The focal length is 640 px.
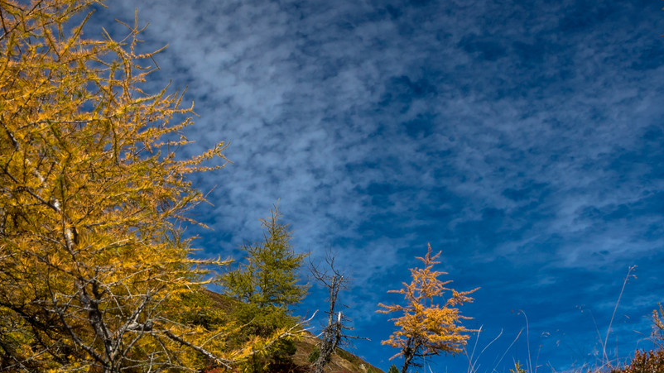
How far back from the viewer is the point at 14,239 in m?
5.54

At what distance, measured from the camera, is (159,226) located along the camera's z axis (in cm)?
708

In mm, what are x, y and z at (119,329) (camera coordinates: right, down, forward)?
(-1399, 945, 4279)

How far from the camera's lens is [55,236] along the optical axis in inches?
191

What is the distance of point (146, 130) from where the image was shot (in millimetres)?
6670

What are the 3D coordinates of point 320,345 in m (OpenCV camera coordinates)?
(-0.36, 5.17, 20.93)

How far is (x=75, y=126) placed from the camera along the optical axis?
6.07 m

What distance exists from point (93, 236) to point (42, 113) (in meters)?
1.42

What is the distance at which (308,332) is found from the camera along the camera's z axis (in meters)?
5.76

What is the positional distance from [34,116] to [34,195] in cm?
177

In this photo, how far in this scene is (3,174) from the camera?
5.72 meters

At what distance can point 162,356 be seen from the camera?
5.50m

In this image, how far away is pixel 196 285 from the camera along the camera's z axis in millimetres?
5268

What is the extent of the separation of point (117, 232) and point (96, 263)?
2.78 feet

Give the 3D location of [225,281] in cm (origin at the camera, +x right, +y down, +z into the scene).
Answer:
(-358, 321, 2174)
